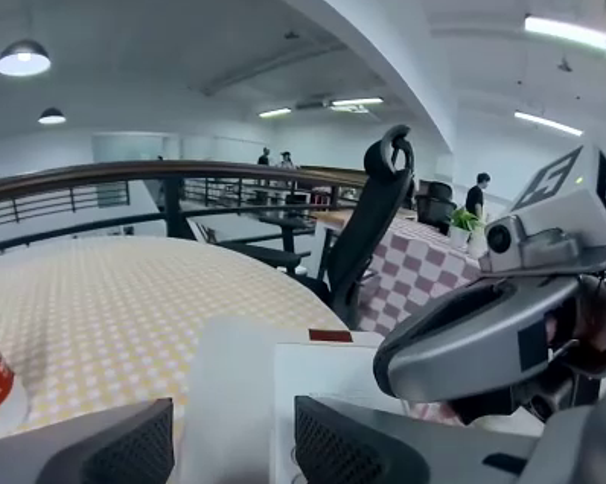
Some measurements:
Measured from the camera, the surface at (302, 82) sits behind the surface at (102, 294) by 475 centimetres.
Measured from the camera, the surface at (282, 279) is 45 centimetres away.
The camera is separated from the surface at (139, 189) by 507 centimetres.
In this image, the depth of the surface at (63, 273) is roughly 30 centimetres.
The depth of the surface at (361, 265) is 73 centimetres.
From the lens, the surface at (430, 191) is about 288 centimetres away.
The actual distance between the surface at (302, 82) and the surface at (63, 273) is close to 603 centimetres.
